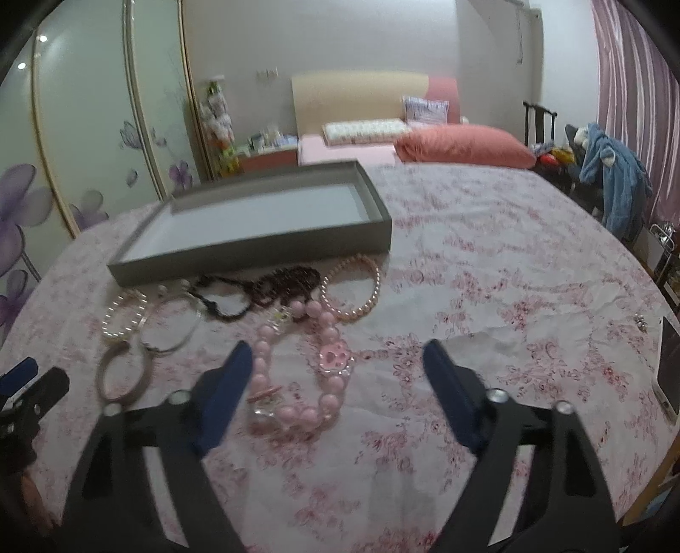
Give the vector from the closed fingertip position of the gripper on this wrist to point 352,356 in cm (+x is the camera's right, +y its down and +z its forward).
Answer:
(0.8, 1.3, 3.1)

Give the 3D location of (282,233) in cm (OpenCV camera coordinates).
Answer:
(-4.9, -3.9, 22.5)

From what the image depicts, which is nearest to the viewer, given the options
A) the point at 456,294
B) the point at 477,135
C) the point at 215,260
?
the point at 456,294

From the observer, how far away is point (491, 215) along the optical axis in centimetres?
28.4

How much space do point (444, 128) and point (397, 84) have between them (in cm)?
103.9

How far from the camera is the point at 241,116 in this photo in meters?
1.83

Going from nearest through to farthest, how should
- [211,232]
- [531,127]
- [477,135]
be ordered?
1. [211,232]
2. [477,135]
3. [531,127]

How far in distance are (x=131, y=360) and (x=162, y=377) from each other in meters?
0.04

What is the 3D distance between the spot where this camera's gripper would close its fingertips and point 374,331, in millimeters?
50

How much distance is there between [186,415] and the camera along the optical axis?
63mm

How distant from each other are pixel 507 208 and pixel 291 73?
2.18m

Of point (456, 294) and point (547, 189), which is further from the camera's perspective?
point (547, 189)

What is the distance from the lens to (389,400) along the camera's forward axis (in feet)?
0.44

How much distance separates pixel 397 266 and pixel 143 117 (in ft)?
5.73

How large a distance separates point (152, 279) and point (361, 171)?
1.009 ft

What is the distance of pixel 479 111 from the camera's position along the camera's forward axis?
1.92m

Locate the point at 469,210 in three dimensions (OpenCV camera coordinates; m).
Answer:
(0.167, -0.086, 0.297)

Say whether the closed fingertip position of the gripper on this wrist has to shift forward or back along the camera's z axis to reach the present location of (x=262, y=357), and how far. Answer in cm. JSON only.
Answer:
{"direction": "forward", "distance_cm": 3.3}

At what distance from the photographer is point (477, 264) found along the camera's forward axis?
0.22 m

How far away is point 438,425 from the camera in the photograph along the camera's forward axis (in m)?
0.12

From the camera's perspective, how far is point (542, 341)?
0.15m

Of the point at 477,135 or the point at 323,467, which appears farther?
the point at 477,135

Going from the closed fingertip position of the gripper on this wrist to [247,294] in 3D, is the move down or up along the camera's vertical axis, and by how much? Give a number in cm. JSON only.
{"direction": "up", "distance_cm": 2.3}

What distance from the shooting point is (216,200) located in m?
0.38

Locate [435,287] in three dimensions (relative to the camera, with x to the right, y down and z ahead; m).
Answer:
(0.077, 0.008, 0.199)

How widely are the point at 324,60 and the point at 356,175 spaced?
2.06 meters

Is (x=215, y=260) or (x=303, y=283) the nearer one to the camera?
(x=303, y=283)
